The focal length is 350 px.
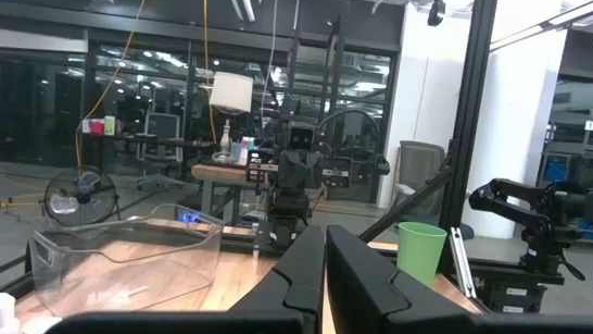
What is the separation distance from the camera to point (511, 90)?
3623 millimetres

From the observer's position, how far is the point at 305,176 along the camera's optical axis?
0.556 m

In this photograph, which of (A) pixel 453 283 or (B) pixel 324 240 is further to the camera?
(A) pixel 453 283

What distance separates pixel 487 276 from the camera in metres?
0.776

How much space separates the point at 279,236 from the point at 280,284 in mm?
704

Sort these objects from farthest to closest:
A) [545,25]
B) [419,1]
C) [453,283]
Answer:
1. [419,1]
2. [545,25]
3. [453,283]

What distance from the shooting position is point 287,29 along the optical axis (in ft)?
14.051

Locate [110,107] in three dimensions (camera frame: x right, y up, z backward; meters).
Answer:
(-2.321, 0.742, -4.383)

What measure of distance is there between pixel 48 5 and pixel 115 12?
31.91 inches

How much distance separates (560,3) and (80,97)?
5.340 m

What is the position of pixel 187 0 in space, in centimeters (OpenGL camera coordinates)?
(-132.3, 201.0, -429.4)

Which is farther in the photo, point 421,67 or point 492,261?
point 421,67

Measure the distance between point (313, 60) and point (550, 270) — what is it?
12.207 ft

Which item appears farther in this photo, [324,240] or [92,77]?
[92,77]

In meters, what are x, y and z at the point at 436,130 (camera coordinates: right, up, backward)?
(1.622, 0.427, -4.083)

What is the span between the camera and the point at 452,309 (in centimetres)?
5.7

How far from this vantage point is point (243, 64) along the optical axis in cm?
433.1

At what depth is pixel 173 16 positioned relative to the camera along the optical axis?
429.8 centimetres

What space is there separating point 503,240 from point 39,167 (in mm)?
5517

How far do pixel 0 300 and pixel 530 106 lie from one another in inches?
167.35

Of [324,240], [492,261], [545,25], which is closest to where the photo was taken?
[324,240]

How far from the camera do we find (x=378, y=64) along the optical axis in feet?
13.856

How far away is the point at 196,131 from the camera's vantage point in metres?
4.397
